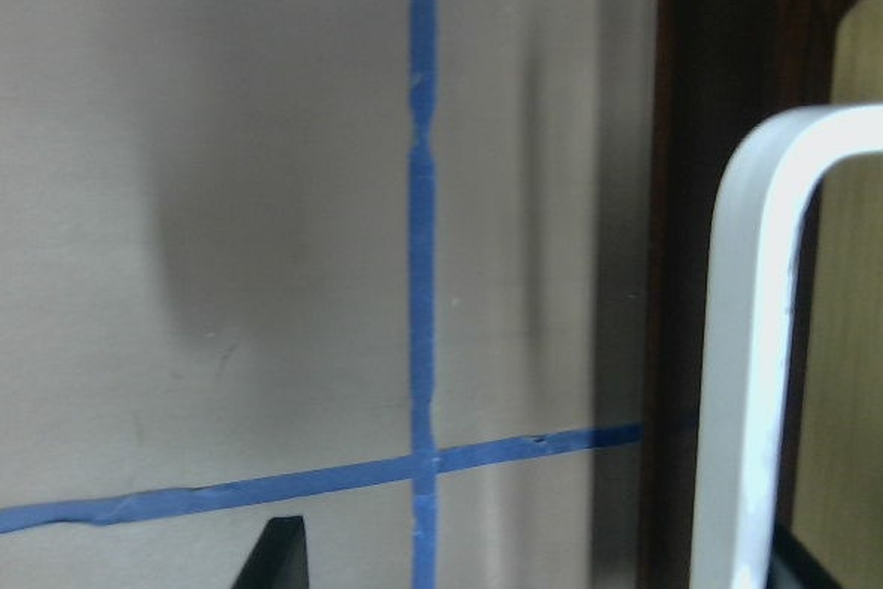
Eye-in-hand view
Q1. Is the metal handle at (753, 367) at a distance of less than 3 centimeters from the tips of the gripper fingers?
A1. no

